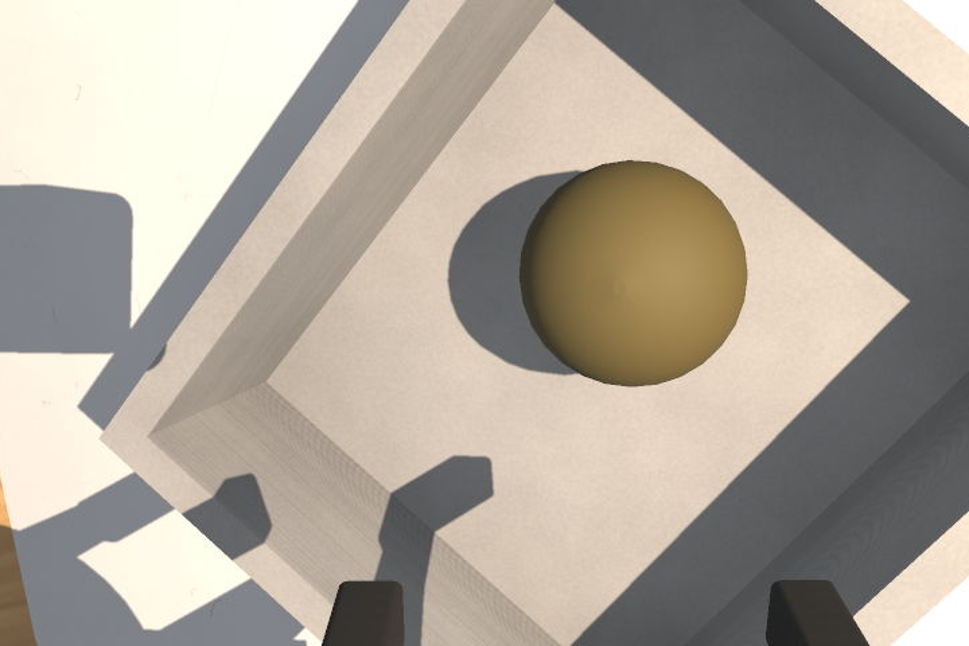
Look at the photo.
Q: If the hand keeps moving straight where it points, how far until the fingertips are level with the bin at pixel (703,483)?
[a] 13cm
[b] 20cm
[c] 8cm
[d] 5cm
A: [c]
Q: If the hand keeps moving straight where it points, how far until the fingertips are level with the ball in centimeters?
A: 5cm
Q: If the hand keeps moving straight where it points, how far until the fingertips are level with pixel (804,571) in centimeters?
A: 6cm
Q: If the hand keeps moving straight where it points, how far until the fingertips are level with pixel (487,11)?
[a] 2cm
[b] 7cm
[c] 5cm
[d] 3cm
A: [b]
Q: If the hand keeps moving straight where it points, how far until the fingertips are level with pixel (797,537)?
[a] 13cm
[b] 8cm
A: [b]
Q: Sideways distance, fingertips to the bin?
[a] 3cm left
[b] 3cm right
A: [b]
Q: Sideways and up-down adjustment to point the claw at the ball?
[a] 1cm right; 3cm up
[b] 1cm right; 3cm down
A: [a]
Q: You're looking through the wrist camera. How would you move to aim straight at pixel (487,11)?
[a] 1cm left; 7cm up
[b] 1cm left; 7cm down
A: [a]
